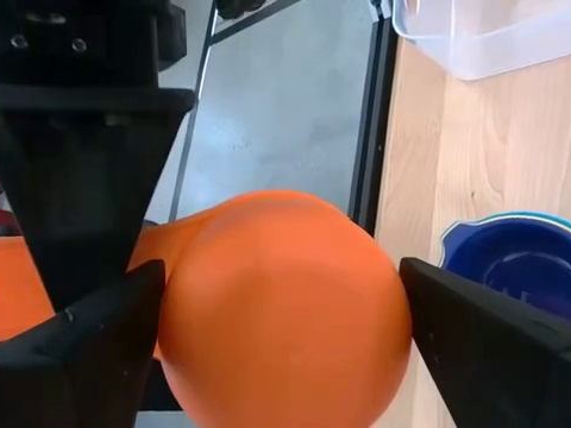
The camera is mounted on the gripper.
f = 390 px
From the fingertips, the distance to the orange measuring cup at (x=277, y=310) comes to 0.022 metres.
